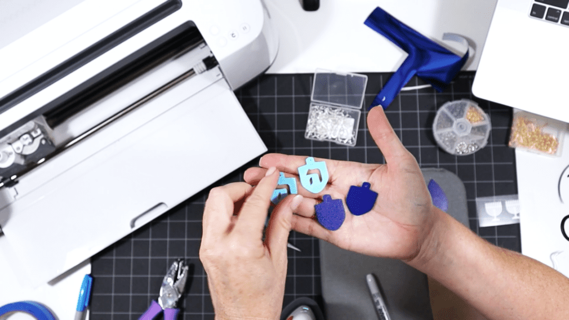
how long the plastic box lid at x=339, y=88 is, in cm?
Around 7.4 cm.
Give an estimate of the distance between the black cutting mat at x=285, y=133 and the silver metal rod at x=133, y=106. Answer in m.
Around 0.213 m.
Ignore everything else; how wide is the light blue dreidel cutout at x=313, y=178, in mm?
Around 32 mm.
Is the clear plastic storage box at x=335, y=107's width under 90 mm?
Yes.
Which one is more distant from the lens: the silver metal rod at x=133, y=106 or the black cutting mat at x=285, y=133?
The black cutting mat.
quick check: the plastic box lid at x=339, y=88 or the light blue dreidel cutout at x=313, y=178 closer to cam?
The light blue dreidel cutout.
